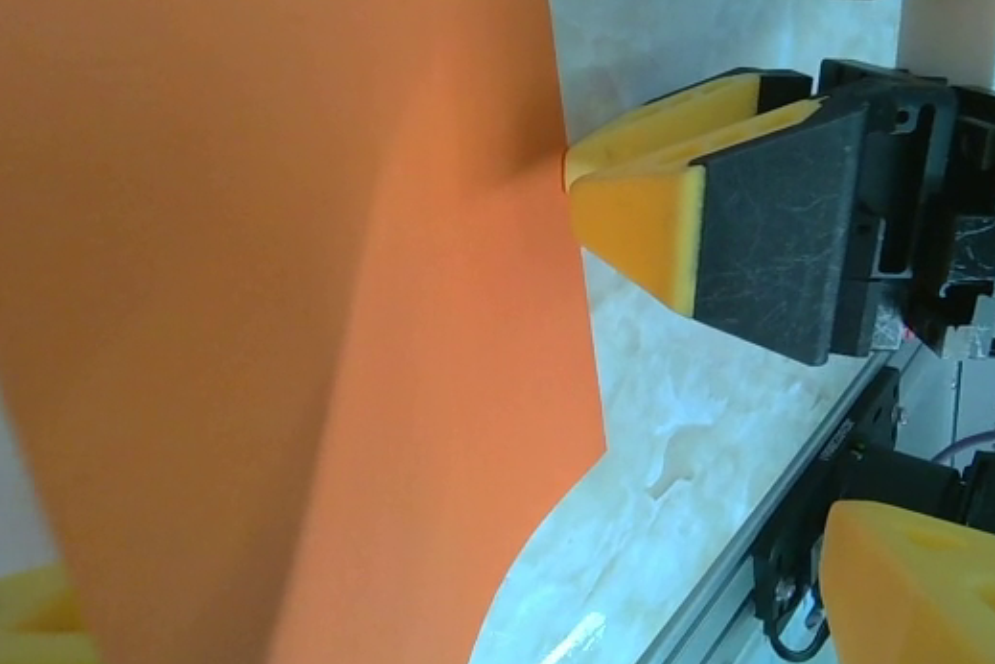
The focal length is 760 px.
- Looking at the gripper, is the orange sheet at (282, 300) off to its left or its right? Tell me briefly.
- To reach the orange sheet at (282, 300), the hand has to go left.
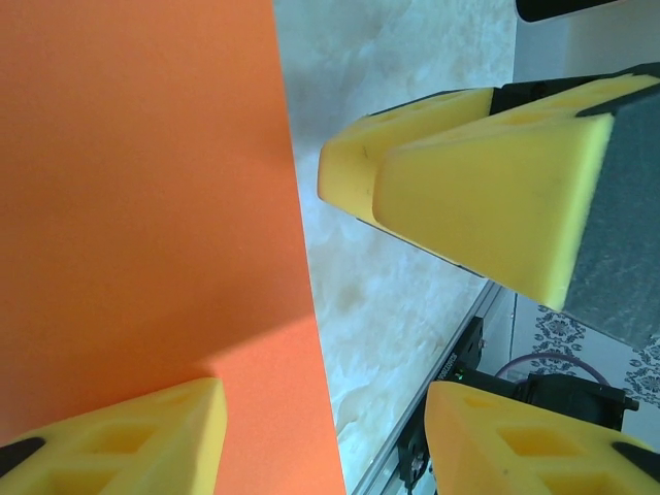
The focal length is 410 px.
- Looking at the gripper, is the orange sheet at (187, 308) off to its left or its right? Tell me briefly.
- To reach the orange sheet at (187, 308), the hand has to go left.
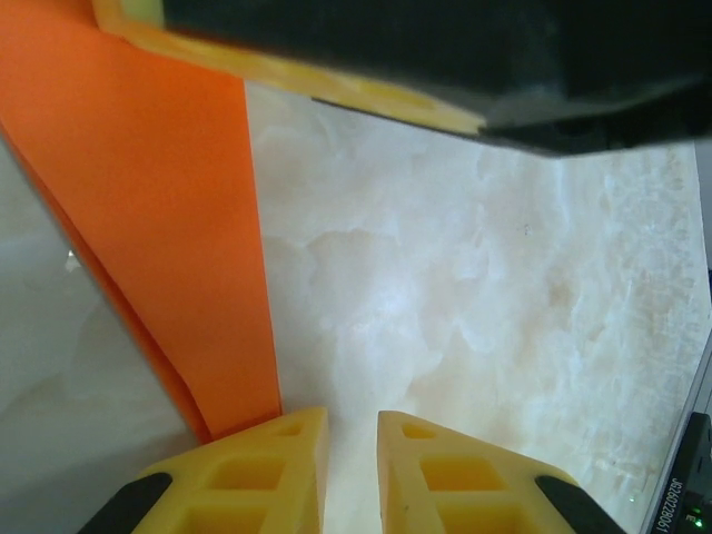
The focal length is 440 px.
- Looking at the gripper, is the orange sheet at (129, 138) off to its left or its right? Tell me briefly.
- To reach the orange sheet at (129, 138), the hand has to go left.
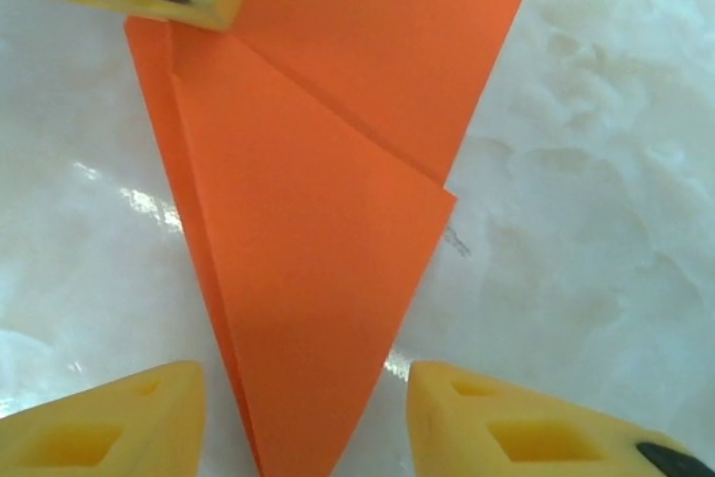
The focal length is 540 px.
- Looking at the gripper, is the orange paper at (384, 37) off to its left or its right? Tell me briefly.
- To reach the orange paper at (384, 37), the hand has to go right.
